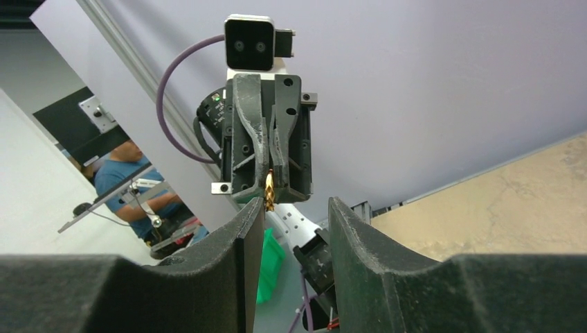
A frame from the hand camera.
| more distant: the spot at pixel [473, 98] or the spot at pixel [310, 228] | spot at pixel [473, 98] |
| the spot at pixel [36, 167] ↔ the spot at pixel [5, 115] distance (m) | 0.472 |
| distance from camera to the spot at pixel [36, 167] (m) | 2.273 |
